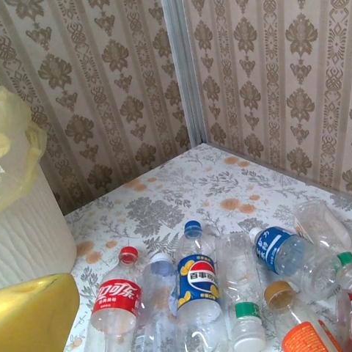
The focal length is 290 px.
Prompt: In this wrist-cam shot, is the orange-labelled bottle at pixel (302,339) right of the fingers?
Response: yes

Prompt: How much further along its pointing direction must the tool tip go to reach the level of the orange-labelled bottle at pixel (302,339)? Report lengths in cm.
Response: around 13.3 cm

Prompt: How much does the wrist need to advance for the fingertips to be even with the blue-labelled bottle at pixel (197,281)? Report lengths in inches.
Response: around 8.6 in

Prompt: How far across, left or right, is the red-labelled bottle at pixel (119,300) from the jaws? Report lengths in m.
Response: left: 0.128 m

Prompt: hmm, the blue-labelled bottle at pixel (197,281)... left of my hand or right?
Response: left

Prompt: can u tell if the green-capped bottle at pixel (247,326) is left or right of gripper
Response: right

